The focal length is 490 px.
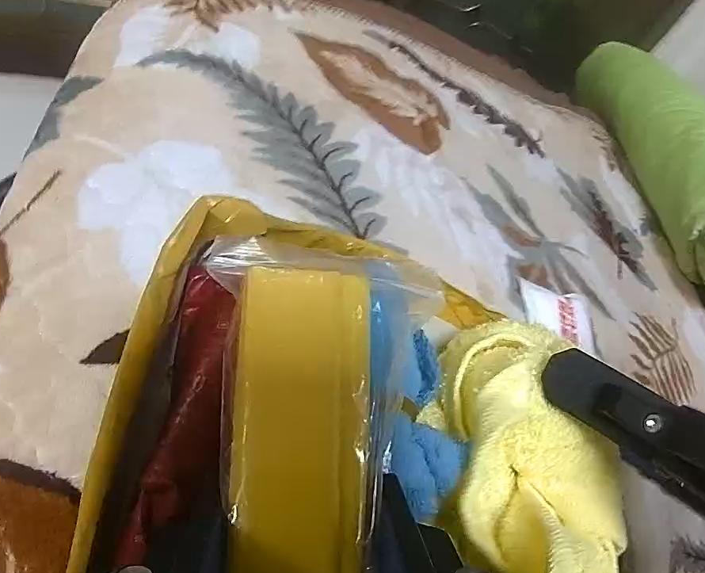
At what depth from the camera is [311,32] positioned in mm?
393

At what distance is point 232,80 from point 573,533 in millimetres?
308

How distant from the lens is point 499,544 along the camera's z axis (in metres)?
0.122

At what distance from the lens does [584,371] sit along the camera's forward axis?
0.137 meters

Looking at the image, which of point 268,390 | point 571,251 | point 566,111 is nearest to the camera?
point 268,390

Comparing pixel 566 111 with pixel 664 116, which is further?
pixel 566 111

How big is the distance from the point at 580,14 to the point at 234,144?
3.354 feet

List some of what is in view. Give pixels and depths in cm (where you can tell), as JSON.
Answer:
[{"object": "yellow storage bag", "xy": [179, 250], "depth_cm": 14.4}, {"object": "towel", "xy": [527, 473], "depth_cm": 13.3}, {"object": "clear plastic bag", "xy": [302, 401]}, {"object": "green rolled cloth", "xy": [686, 171], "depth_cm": 47.3}]

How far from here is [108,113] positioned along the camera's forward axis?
0.243 metres

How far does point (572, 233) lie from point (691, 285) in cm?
22.8

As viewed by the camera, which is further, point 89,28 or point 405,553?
point 89,28

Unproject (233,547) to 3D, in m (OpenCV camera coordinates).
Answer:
(-0.025, 0.055, 0.091)

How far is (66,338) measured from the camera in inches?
6.36

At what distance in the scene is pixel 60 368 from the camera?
15.4 cm

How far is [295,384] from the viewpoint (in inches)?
4.39

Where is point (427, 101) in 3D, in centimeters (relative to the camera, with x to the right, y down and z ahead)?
(6.5, -15.8, 39.3)

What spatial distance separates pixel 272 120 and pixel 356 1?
12.85 inches

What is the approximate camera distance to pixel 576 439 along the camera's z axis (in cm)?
14.0
